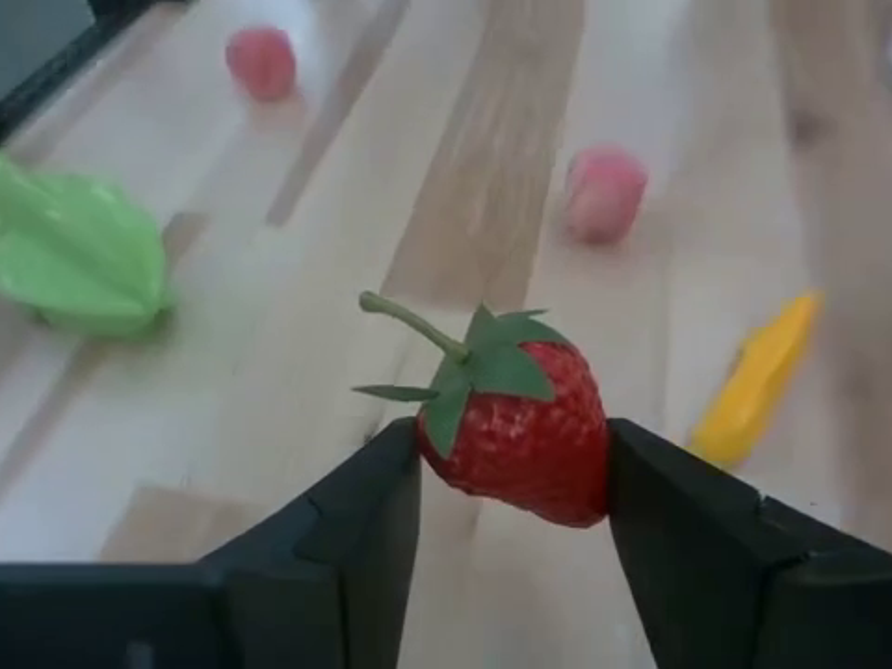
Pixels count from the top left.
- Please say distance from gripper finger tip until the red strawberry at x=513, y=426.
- 0.7 inches.
